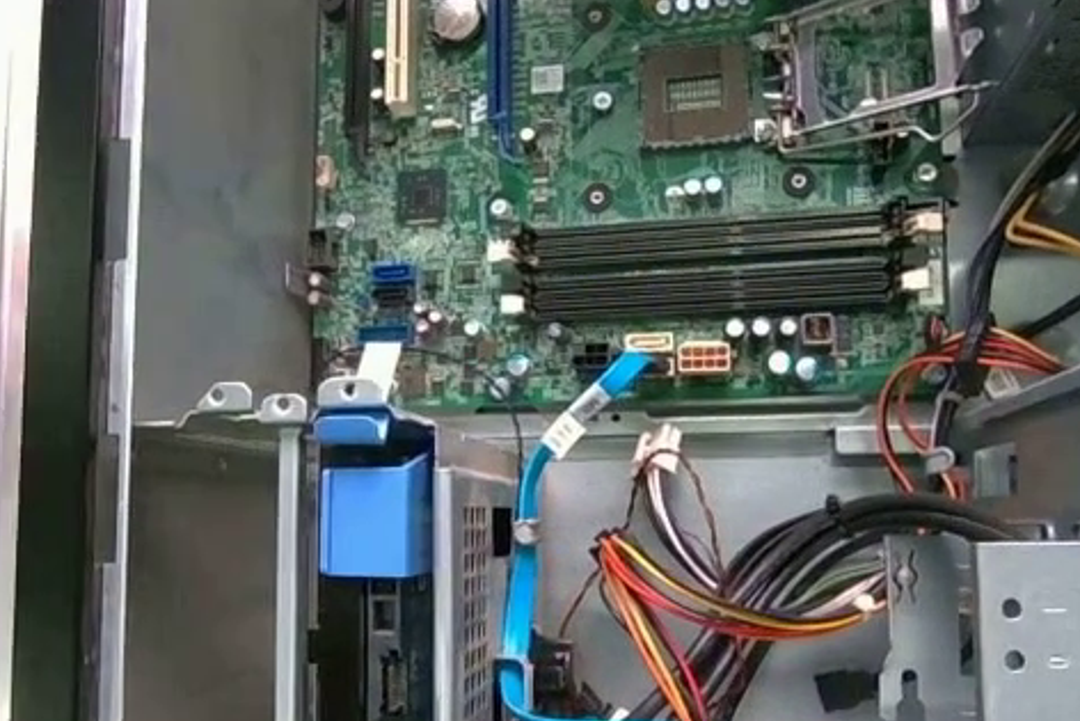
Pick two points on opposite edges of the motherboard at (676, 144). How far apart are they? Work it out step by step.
Actual span ~ 24.3 cm
Opposite edges: (319, 144), (939, 144)
Apparent span = 939 - 319 = 620 px
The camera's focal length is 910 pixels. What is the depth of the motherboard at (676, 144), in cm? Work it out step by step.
Distance = focal length * actual span / apparent span = 910 * 24.3 / 620 = 35.7 cm
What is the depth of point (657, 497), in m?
0.33
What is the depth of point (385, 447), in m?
0.22
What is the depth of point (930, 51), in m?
0.33
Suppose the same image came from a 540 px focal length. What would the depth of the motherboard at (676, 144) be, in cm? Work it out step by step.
Distance = focal length * actual span / apparent span = 540 * 24.3 / 620 = 21.2 cm
